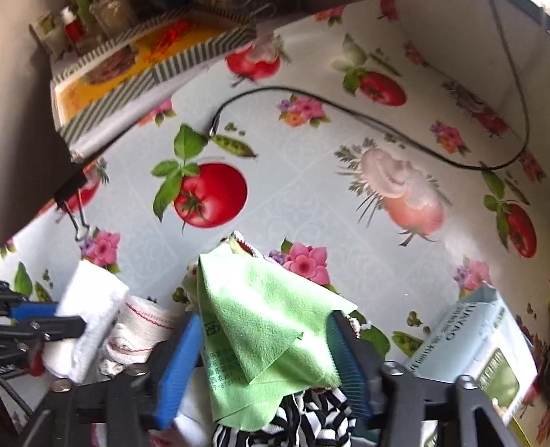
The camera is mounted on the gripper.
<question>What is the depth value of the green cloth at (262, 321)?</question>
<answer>Roughly 128 mm.</answer>
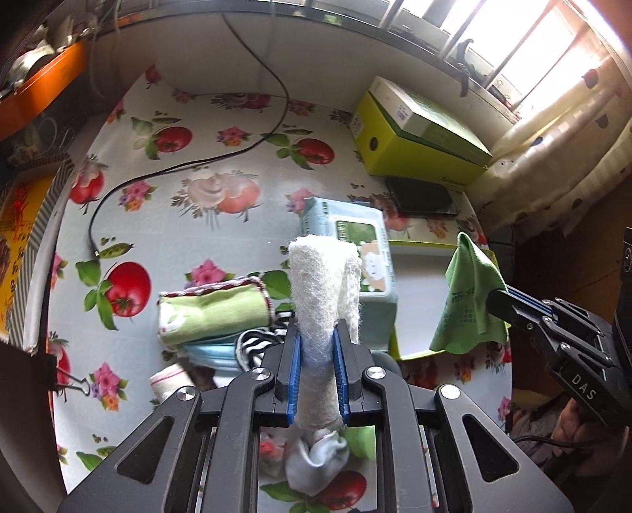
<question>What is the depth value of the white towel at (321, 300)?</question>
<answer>Roughly 107 mm.</answer>
